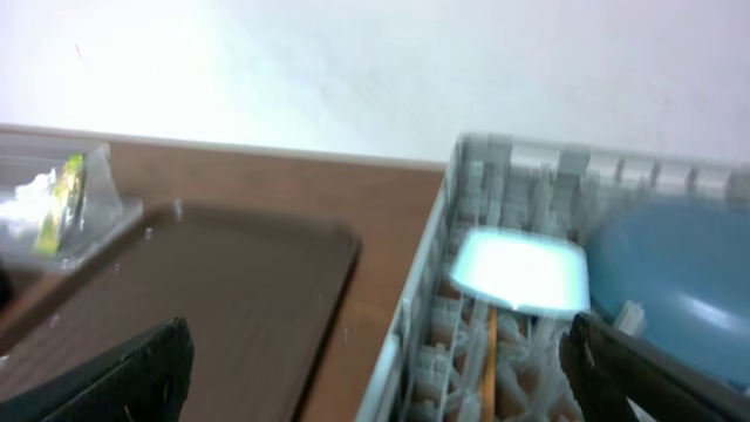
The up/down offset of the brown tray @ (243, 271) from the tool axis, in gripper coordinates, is 0.175 m down.
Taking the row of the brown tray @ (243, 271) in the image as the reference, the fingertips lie below it.
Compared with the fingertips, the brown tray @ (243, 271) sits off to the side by 0.150 m left.
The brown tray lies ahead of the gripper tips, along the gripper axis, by 0.295 m.
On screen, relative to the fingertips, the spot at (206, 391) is lower.
